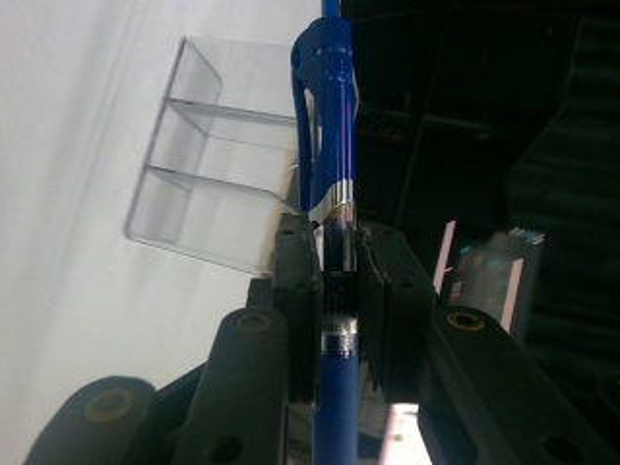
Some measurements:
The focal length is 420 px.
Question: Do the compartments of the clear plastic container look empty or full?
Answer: The compartments look empty.

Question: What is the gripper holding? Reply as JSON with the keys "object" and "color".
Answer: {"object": "pen", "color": "blue"}

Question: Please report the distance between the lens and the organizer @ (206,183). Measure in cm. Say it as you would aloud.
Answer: twenty-three centimetres

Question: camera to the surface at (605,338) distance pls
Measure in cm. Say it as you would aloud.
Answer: two hundred thirty-eight centimetres

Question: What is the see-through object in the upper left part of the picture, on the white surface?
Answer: A clear plastic divided tray

